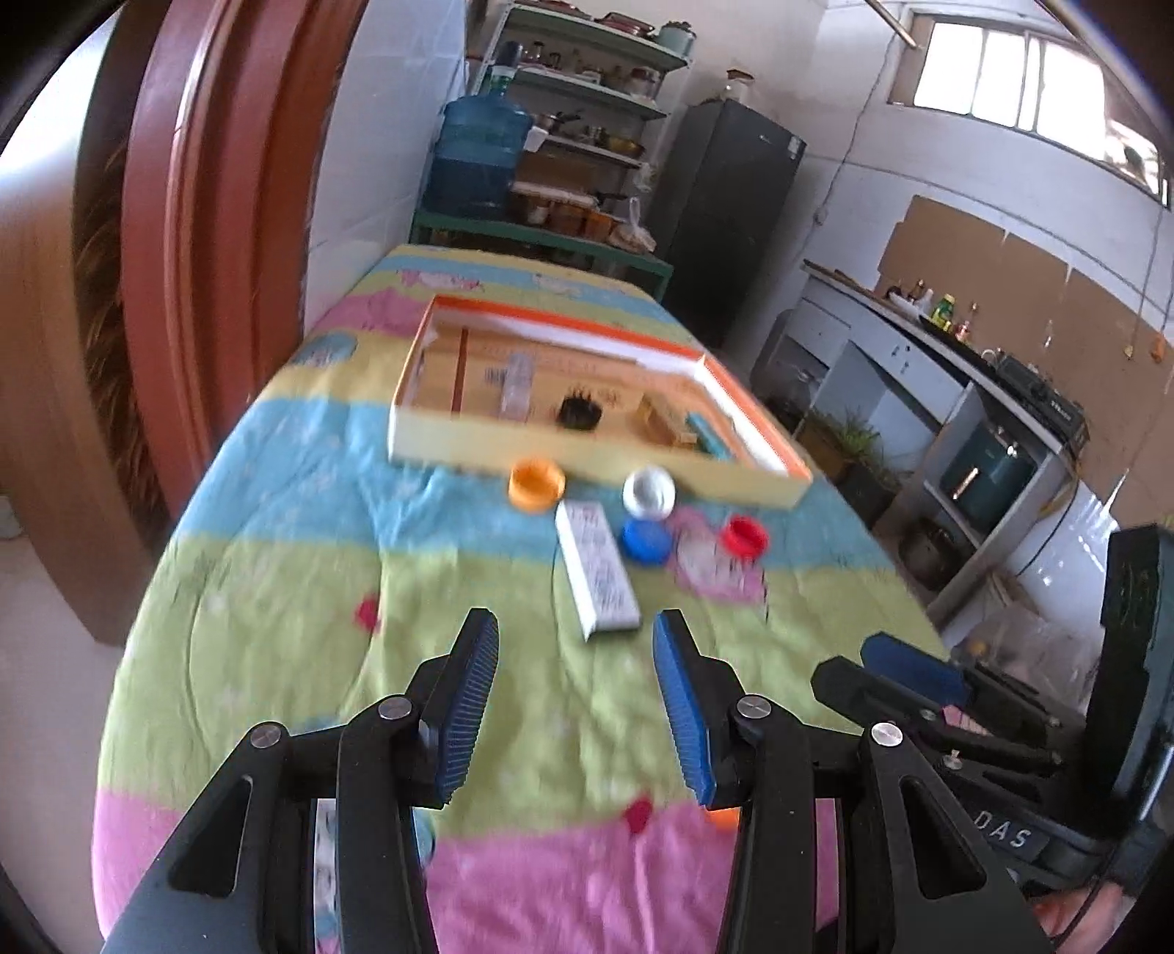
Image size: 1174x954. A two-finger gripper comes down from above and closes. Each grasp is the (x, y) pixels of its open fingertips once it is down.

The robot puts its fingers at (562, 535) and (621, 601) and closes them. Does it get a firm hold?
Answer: No

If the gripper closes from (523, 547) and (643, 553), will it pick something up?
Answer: No

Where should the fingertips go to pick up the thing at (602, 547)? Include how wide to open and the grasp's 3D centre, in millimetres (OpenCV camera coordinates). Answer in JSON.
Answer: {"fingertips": [[545, 567], [633, 567]], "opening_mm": 48, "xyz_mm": [6, 32, 225]}

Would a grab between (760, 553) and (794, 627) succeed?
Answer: No

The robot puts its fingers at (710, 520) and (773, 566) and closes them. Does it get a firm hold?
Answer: Yes

